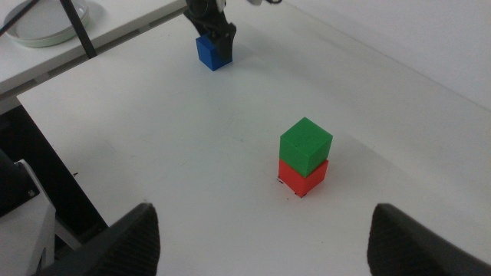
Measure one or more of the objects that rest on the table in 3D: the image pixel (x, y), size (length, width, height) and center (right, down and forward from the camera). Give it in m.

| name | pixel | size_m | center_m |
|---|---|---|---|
| red cube | [301, 185] | [0.069, 0.034, 0.052] | [0.082, 0.062, 0.507] |

